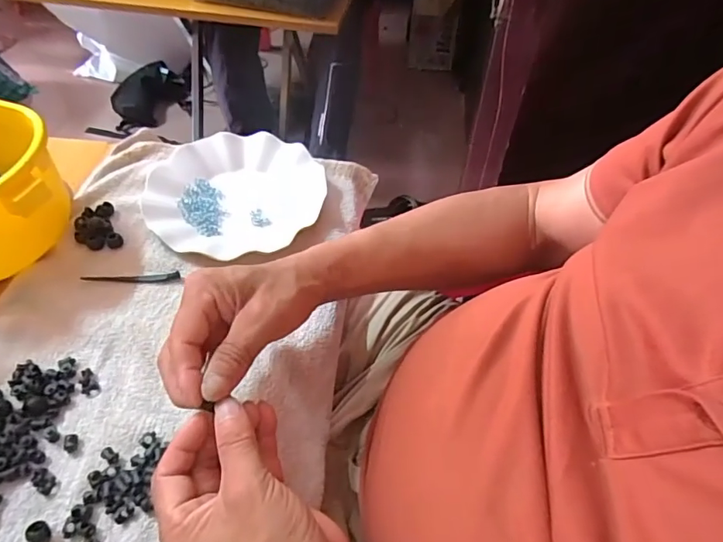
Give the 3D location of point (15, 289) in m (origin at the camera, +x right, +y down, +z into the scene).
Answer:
(-0.316, 0.017, 0.451)

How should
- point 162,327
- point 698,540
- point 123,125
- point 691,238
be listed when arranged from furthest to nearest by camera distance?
1. point 123,125
2. point 162,327
3. point 691,238
4. point 698,540

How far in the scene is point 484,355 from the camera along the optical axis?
0.996 ft

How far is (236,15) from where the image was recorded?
2.798ft

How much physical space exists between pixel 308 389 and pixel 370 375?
0.073m

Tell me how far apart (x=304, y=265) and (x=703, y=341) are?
9.53 inches

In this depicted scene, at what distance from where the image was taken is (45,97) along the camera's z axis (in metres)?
1.542

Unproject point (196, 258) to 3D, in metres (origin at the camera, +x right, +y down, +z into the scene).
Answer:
(-0.153, -0.011, 0.456)

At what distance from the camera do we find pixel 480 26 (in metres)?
1.500

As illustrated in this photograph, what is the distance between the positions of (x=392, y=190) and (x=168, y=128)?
2.318ft

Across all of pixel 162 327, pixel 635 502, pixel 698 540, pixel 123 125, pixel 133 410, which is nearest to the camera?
pixel 698 540

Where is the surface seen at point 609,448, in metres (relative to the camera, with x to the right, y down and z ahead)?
(0.119, 0.085, 0.237)

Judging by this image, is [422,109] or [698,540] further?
[422,109]

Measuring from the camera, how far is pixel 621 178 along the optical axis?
0.328 metres

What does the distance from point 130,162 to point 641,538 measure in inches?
22.65

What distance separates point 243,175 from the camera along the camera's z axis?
549mm

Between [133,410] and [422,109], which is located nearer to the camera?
[133,410]

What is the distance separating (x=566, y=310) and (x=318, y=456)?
207mm

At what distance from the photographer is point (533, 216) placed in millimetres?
432

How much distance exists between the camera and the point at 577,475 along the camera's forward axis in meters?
0.227

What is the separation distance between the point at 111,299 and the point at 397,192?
3.701 ft

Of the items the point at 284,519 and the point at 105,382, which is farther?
the point at 105,382

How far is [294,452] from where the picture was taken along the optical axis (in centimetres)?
36.3
